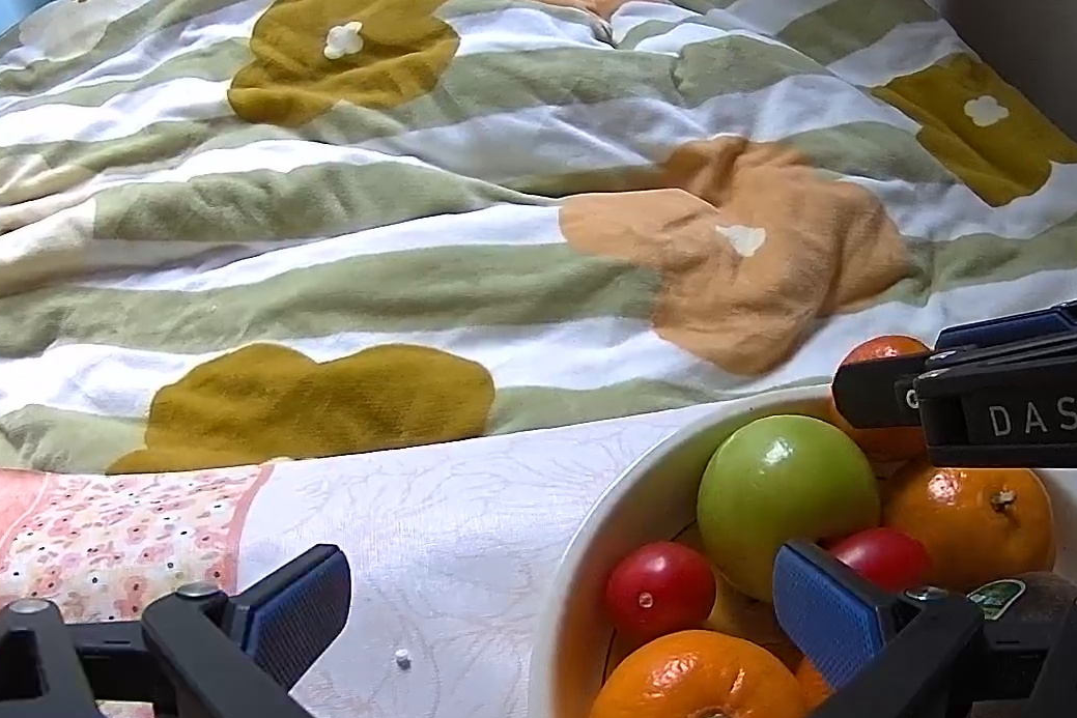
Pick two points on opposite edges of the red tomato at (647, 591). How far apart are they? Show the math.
True size ~ 3.1 cm
Edges: (606, 601), (714, 575)
Apparent size = sqrt((714 - 606)**2 + (601 - 575)**2) = 111 px
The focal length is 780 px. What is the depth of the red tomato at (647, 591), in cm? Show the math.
Depth = focal length * true size / apparent size = 780 * 3.1 / 111 = 21.8 cm
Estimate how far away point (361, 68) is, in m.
0.722
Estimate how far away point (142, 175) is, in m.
0.662
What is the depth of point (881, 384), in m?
0.188
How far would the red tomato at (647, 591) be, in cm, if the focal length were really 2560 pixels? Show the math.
Depth = focal length * true size / apparent size = 2560 * 3.1 / 111 = 71.5 cm
